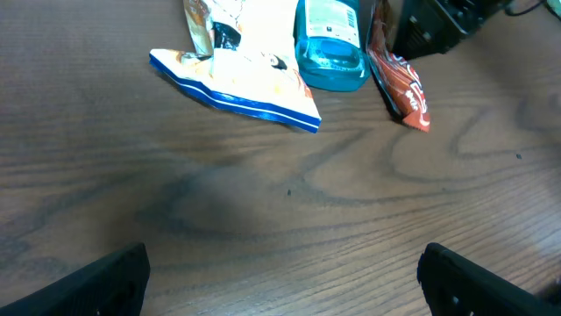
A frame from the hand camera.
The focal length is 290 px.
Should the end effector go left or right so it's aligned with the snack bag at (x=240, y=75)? Left for the snack bag at (x=240, y=75).
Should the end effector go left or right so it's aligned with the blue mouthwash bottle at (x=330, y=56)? Right for the blue mouthwash bottle at (x=330, y=56).
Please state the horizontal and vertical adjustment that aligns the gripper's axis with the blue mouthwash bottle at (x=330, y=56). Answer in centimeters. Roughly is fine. It's 4 centimeters right and 4 centimeters up in the gripper's frame.
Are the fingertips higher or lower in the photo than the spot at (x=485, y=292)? In the photo, the fingertips appear higher than the spot at (x=485, y=292).
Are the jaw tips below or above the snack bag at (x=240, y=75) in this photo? The jaw tips appear below the snack bag at (x=240, y=75) in the photo.
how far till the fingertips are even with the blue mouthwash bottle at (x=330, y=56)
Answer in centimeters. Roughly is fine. Around 21 centimeters forward.
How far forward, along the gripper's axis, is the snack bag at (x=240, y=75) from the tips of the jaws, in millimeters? Estimated 153 millimeters.
